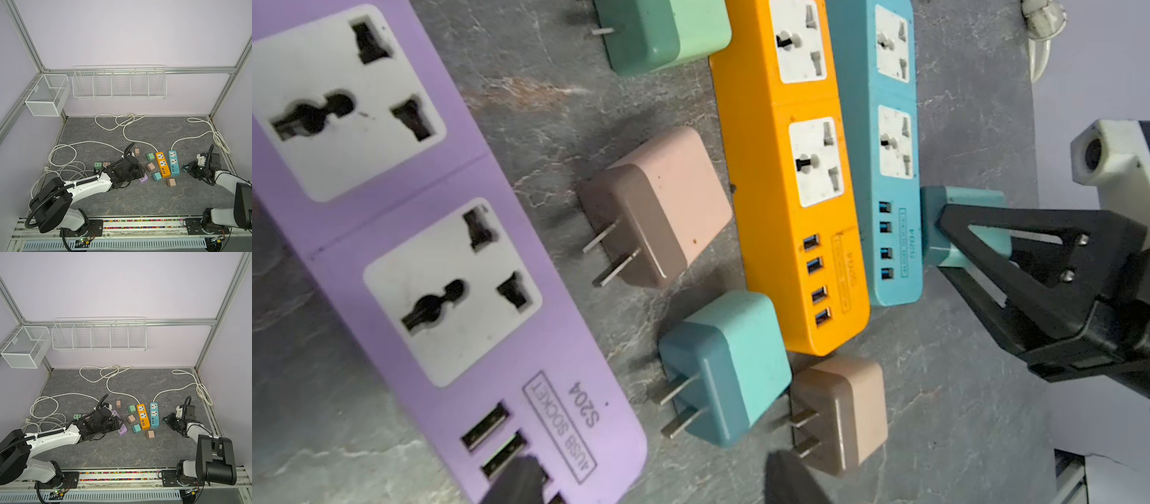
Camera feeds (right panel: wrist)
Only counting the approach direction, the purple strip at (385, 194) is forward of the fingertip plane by 0.046 metres.
